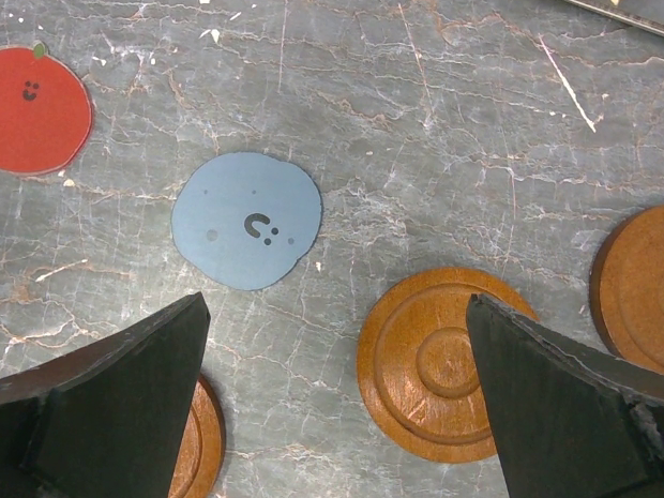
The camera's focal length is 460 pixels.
Work out how far the spot at pixel (253, 370) is from the spot at pixel (77, 331). (in inches) A rough figure will do. Return JSON. -> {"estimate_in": 4}
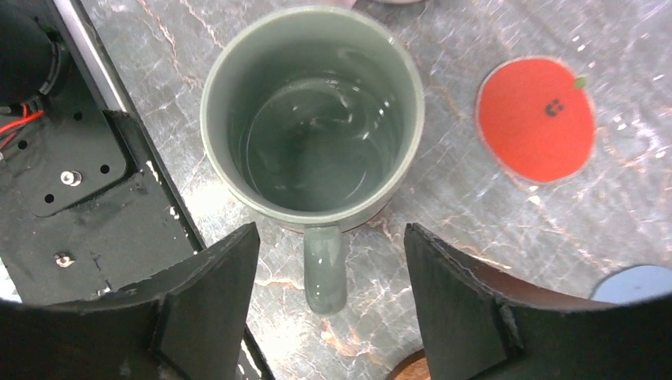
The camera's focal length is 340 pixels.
Work out how far the spot at pixel (292, 66) is from the spot at pixel (257, 323). (in inches) A rough figure will do. Return JSON. -> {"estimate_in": 6}
